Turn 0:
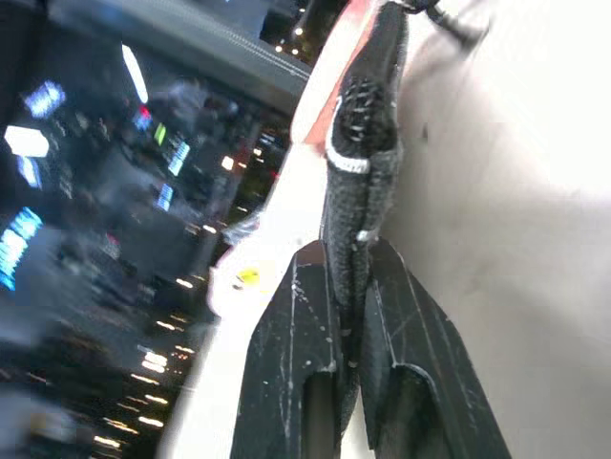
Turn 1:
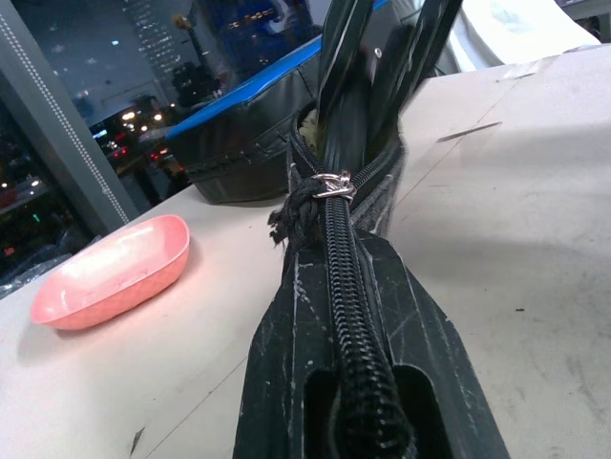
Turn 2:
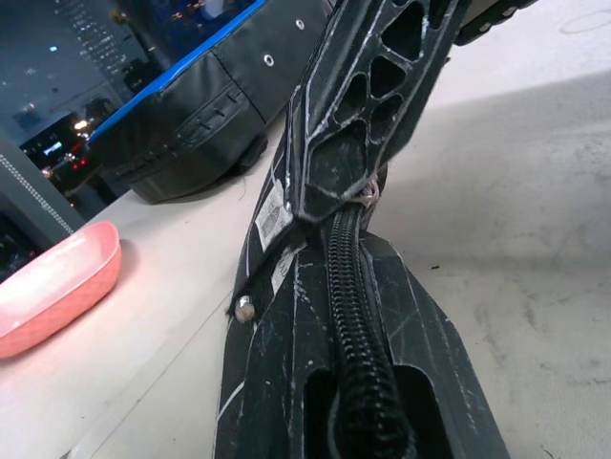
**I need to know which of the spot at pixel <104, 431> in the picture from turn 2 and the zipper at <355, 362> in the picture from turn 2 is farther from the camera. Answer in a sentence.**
Between the zipper at <355, 362> in the picture from turn 2 and the spot at pixel <104, 431> in the picture from turn 2, the one that lies farther from the camera is the spot at pixel <104, 431> in the picture from turn 2.

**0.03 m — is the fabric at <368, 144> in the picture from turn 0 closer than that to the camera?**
No.

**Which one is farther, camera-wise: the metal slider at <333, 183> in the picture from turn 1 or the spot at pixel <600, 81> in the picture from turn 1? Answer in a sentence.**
Of the metal slider at <333, 183> in the picture from turn 1 and the spot at pixel <600, 81> in the picture from turn 1, the one with the larger depth is the spot at pixel <600, 81> in the picture from turn 1.

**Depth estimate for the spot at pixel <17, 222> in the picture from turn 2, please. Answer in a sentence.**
From the lens, the spot at pixel <17, 222> in the picture from turn 2 is about 0.776 m away.

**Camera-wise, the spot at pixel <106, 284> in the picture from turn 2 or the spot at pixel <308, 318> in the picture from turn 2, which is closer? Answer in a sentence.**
Of the spot at pixel <308, 318> in the picture from turn 2 and the spot at pixel <106, 284> in the picture from turn 2, the one nearer the lens is the spot at pixel <308, 318> in the picture from turn 2.

